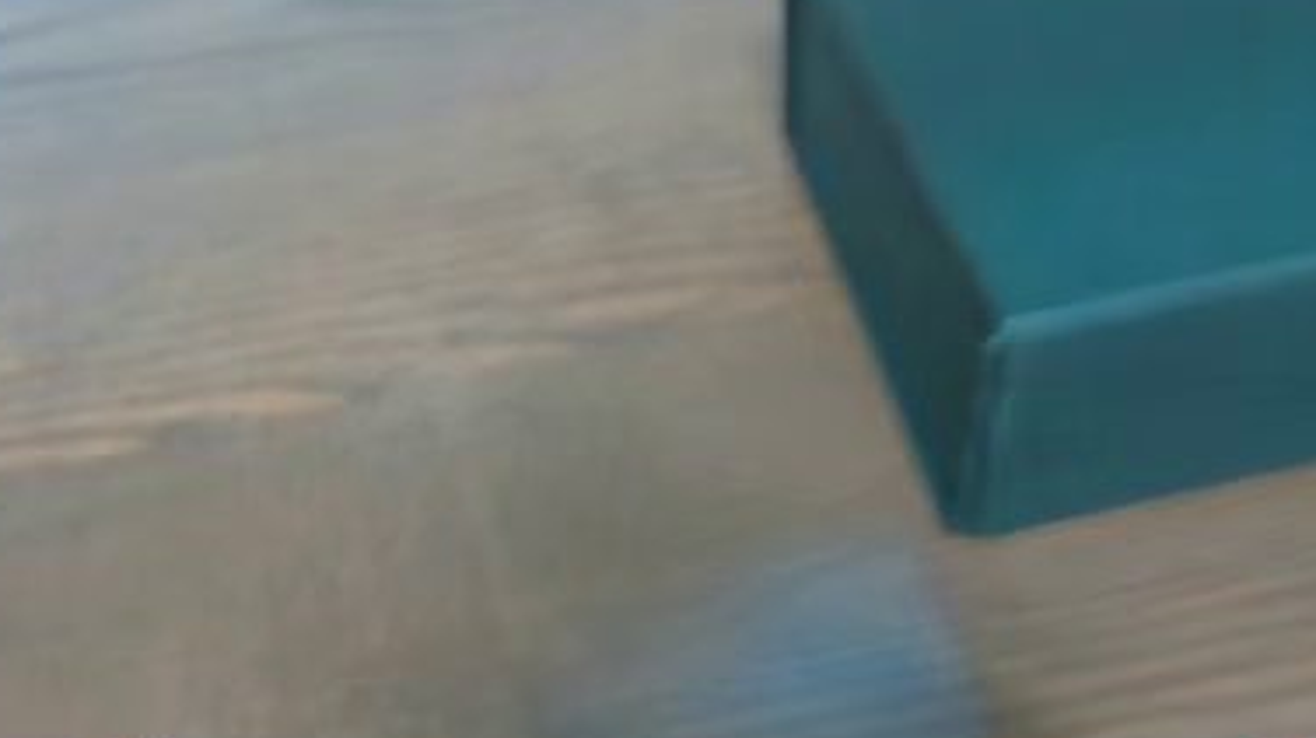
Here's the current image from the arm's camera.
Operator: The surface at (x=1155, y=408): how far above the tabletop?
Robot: ~4.4 cm
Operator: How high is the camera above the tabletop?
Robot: ~25.6 cm
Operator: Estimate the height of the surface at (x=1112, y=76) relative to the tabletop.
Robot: ~8.7 cm
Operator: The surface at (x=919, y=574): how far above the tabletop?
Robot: ~0.0 cm
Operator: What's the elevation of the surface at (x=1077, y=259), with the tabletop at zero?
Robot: ~8.4 cm
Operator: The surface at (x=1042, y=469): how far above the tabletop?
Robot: ~2.8 cm
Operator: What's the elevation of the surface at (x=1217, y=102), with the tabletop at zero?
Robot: ~8.7 cm
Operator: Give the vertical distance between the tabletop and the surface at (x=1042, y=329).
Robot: ~8.0 cm
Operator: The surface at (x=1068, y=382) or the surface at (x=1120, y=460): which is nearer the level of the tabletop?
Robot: the surface at (x=1120, y=460)
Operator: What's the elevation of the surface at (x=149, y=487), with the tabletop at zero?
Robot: ~0.0 cm
